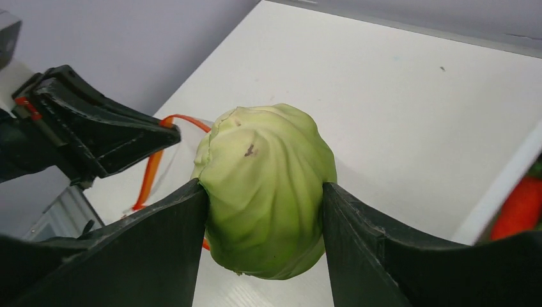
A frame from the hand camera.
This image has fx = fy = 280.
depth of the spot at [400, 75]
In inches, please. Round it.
20 in from the camera.
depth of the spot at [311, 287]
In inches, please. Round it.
16 in from the camera.
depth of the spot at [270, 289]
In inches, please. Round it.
16 in from the camera.
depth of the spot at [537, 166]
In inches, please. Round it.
11 in from the camera.
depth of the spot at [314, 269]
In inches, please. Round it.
16 in from the camera.
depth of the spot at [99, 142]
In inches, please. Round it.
10 in from the camera.
